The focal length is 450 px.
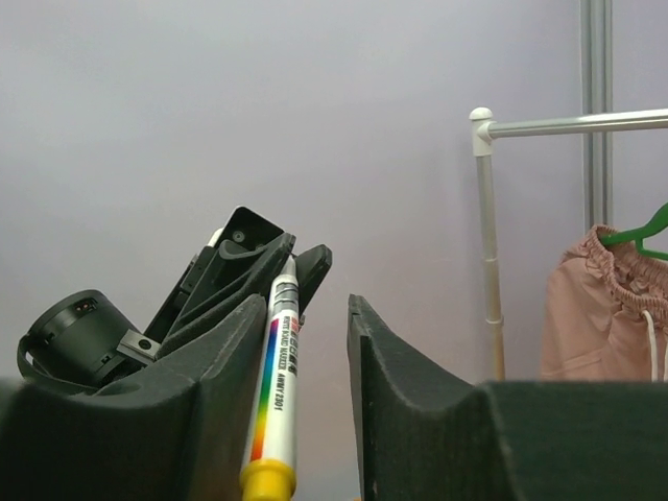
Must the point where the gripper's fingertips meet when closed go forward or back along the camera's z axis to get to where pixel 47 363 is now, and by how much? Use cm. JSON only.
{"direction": "forward", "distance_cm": 11.5}

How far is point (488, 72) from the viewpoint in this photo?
67.6 centimetres

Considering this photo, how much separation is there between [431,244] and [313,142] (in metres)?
0.25

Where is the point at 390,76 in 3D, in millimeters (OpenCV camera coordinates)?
(81, -249, 641)

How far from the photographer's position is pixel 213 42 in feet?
1.88

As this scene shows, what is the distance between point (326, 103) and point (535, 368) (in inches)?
23.47

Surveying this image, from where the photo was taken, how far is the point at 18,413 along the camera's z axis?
3.7cm

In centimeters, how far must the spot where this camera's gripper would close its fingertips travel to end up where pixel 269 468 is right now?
7.2

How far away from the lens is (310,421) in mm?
727

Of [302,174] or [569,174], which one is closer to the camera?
[302,174]

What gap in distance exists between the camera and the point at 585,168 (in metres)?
0.76

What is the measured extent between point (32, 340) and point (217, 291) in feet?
0.42

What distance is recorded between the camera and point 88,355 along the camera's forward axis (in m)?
0.26

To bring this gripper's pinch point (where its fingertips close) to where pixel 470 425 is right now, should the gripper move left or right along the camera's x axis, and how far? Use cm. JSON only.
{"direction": "right", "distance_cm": 2.2}

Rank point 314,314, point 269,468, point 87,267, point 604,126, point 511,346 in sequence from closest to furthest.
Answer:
point 269,468 → point 604,126 → point 87,267 → point 314,314 → point 511,346

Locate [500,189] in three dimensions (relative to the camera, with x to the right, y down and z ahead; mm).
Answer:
(268, -99, 727)

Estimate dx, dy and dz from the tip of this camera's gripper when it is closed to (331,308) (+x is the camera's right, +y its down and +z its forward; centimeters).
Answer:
(0.5, 7.1, 54.5)

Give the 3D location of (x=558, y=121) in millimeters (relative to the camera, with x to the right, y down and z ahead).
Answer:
(253, -145, 506)

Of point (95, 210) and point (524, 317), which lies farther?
point (524, 317)

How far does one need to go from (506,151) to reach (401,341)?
684 millimetres

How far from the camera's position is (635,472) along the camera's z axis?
32 mm

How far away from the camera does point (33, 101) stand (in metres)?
0.54

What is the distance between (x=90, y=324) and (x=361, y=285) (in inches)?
18.51

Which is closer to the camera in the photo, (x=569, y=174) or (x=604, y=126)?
(x=604, y=126)

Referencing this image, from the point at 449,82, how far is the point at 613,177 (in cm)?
32.8

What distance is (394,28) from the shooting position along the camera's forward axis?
2.062ft

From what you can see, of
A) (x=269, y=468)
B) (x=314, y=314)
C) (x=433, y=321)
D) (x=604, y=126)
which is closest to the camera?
(x=269, y=468)
